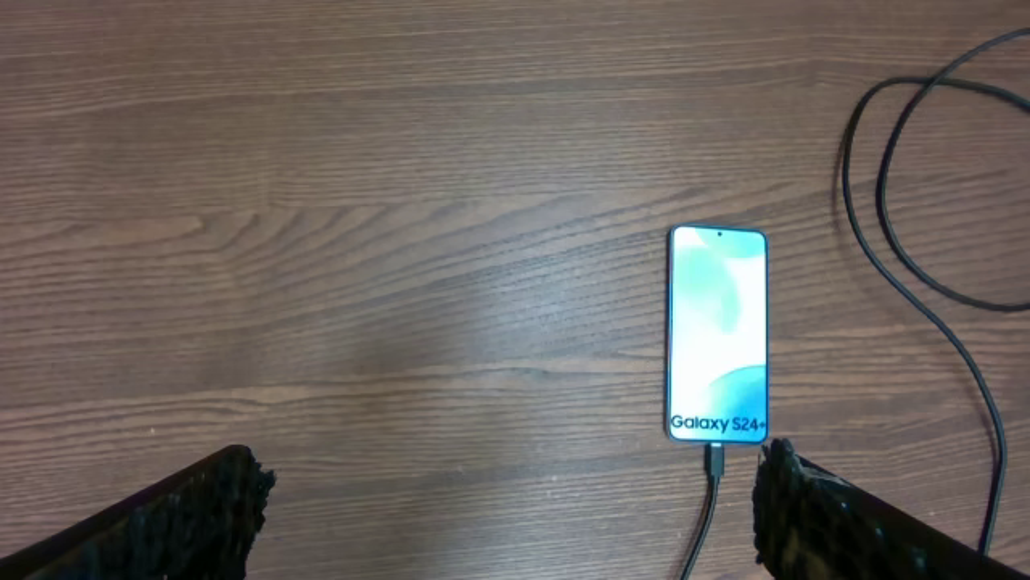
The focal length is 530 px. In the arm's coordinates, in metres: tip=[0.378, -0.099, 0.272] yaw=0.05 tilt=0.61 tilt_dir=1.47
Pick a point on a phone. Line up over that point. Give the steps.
Phone: at (716, 397)
Spot straight below the gripper: (472, 397)
Error right in the picture ~ 0.176 m
Error up in the picture ~ 0.000 m
Picture right, in the arm's axes = (cos(yaw), sin(yaw)) = (cos(0.05), sin(0.05)) = (0.999, 0.050)
Picture up, in the arm's axes = (-sin(yaw), cos(yaw)) = (-0.050, 0.999)
Move = error right * picture right + error up * picture up = 0.176 * (0.999, 0.050) + 0.000 * (-0.050, 0.999) = (0.176, 0.009) m
Target = tip + move = (0.378, -0.099) + (0.176, 0.009) = (0.554, -0.090) m
Length of the move = sqrt(0.176**2 + 0.009**2) = 0.176 m
Lined up to begin with (within 0.02 m)? 0.176 >= 0.02, so no
